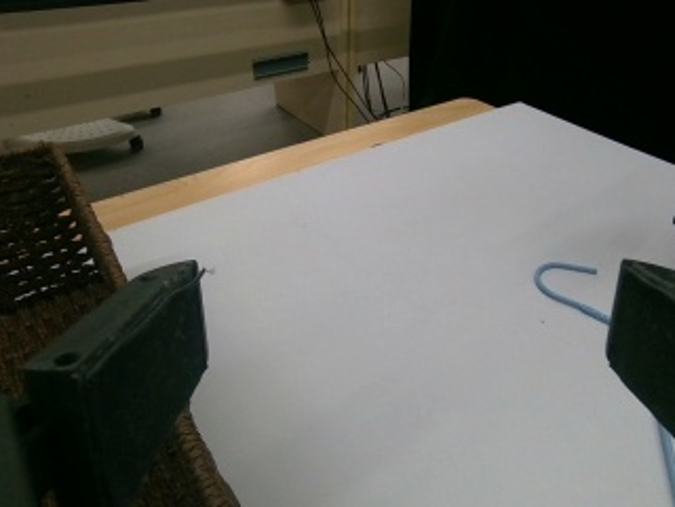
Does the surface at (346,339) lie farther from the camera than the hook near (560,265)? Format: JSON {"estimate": false}
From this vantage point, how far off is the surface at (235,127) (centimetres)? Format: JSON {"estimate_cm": 197.4}
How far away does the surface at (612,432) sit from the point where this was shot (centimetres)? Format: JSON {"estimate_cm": 27.4}
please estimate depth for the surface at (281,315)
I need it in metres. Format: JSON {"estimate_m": 0.354}
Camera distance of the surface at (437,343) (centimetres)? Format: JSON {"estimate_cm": 33.1}
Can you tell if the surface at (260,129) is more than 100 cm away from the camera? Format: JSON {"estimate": true}
